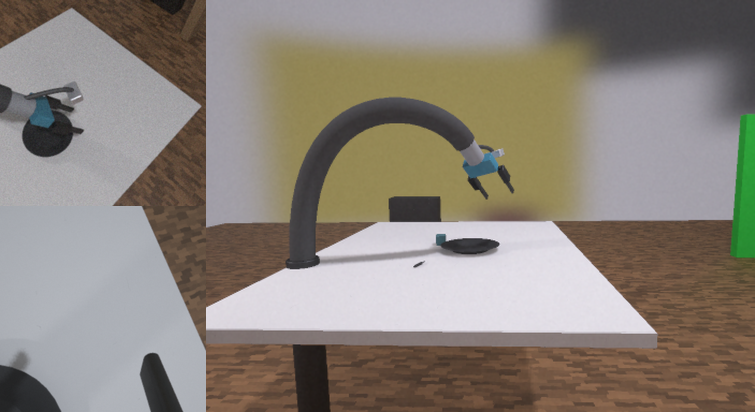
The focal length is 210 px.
i need the depth for point column 147, row 348
Reply in plain English.
From where the picture was taken, point column 147, row 348 is about 345mm away.
For this image, determine the depth of point column 173, row 313. Reply in plain English.
In this image, the depth of point column 173, row 313 is roughly 377mm.
How far into the scene is point column 89, row 225, counting from the camera? Reply in plain English.
From the viewpoint of this photo, point column 89, row 225 is 360mm away.
Guess how far point column 79, row 250 is from the lens. Reply in plain English.
From the viewpoint of this photo, point column 79, row 250 is 344mm away.
Say which is nearer to the lens: point column 151, row 275 or point column 16, row 373. Reply in plain English.
When point column 151, row 275 and point column 16, row 373 are compared by distance to the camera, the closer is point column 16, row 373.
